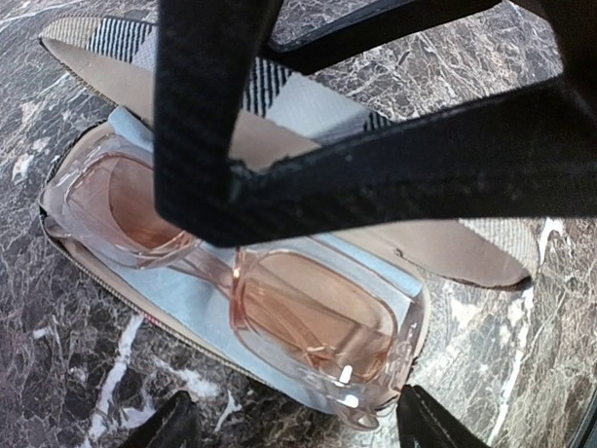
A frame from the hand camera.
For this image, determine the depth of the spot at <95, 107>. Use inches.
About 5.5 in from the camera.
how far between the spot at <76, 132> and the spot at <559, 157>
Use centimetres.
Approximately 17.7 cm.
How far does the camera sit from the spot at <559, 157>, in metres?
Somewhere near 0.027 m.
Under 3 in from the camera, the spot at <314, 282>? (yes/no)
No
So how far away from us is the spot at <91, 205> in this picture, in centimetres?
Estimated at 9.7 cm.
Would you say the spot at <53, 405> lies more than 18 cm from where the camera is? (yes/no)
No
